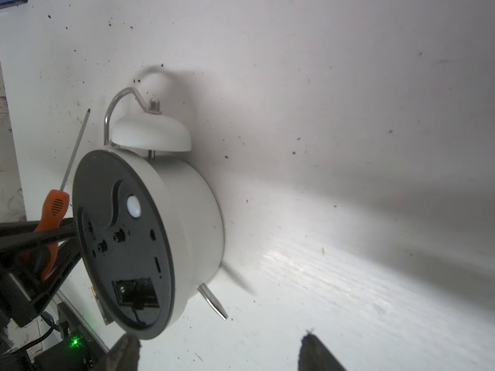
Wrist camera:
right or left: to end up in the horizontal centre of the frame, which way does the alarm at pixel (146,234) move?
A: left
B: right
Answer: B: right
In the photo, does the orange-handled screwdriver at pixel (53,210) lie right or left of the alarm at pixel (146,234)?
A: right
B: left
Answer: B: left
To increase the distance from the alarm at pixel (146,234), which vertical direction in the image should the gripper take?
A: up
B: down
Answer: B: down
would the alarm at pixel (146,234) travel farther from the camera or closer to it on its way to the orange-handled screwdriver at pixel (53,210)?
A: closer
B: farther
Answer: B: farther
